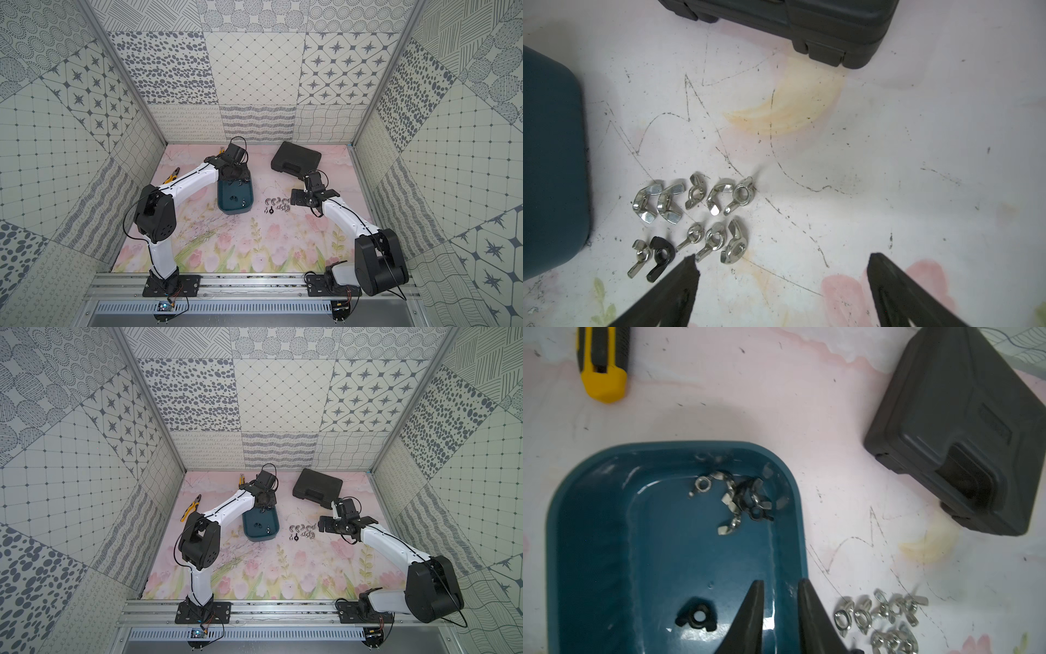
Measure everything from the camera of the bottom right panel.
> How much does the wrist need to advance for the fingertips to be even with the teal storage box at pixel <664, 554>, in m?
The forward offset of the teal storage box at pixel <664, 554> from the gripper's fingertips along the gripper's axis is 0.07 metres.
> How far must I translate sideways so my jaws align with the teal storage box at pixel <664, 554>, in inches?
The left/right gap between the gripper fingers and the teal storage box at pixel <664, 554> measures 5 inches to the left.
